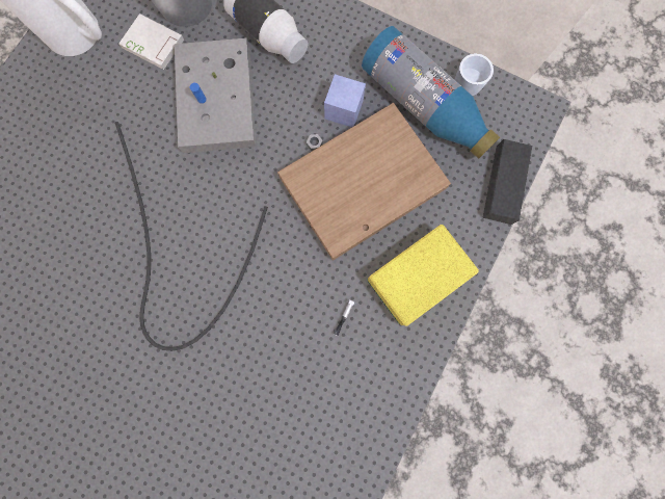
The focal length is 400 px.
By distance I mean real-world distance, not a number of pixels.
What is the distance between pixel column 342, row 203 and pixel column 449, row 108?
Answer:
14.6 cm
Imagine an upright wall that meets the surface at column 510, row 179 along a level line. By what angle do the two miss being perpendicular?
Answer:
0°
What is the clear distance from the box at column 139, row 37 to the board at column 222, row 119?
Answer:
0.5 cm
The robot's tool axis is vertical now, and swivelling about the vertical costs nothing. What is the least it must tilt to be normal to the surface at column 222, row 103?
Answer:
0°
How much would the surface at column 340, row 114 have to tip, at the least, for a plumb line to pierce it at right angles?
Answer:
90°
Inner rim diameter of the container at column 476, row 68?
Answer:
3.2 cm
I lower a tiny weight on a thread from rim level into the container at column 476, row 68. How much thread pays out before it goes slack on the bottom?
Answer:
2.1 cm
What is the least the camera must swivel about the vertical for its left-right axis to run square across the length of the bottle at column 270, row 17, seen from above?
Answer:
46°
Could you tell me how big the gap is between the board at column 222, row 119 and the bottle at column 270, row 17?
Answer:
0.6 cm
